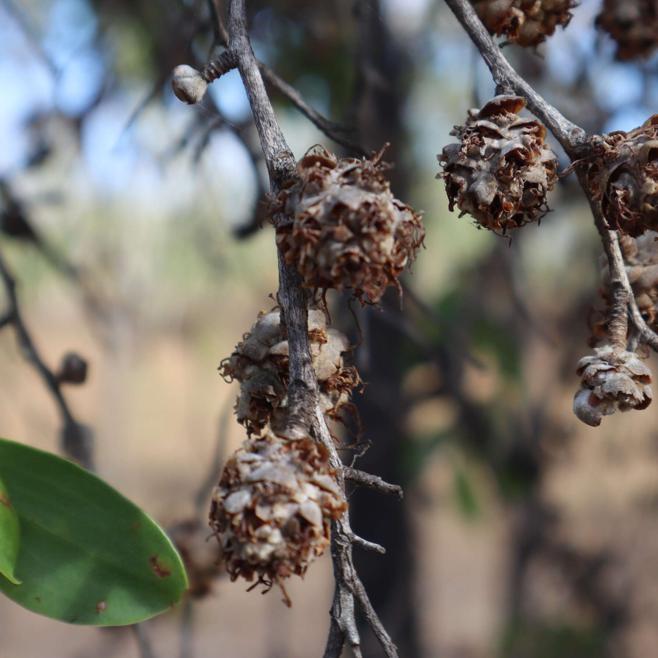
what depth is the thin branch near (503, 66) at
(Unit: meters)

0.156

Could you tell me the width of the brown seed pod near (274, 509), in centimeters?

1.9

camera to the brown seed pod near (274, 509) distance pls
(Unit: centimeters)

12.2

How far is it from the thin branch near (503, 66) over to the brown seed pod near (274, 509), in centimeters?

7.7

